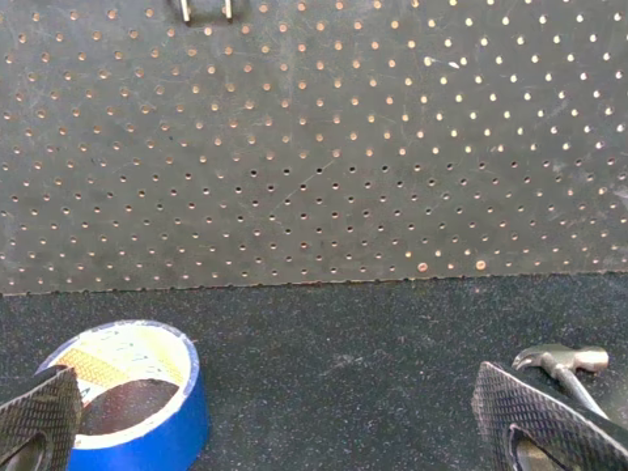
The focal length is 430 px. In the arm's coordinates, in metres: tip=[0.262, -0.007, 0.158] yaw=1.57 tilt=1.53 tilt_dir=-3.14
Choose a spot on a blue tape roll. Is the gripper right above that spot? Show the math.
Blue tape roll: pixel (162, 449)
Where the gripper would land: below the picture
Gap right in the picture ≈ -0.062 m
Gap up in the picture ≈ 0.058 m
Picture right, in the arm's axes = (cos(yaw), sin(yaw)) = (cos(1.57), sin(1.57)) = (0.001, 1.000)
Picture up, in the arm's axes = (-sin(yaw), cos(yaw)) = (-1.000, 0.001)
Move = gap right · picture right + gap up · picture up = -0.062 · (0.001, 1.000) + 0.058 · (-1.000, 0.001) = (-0.058, -0.062) m
Target = tip + move = (0.262, -0.007) + (-0.058, -0.062) = (0.204, -0.069) m
Distance to move = √((-0.058)² + (-0.062)²) = 0.085 m
Lined up (within 0.02 m)? 0.085 ≥ 0.02, so no
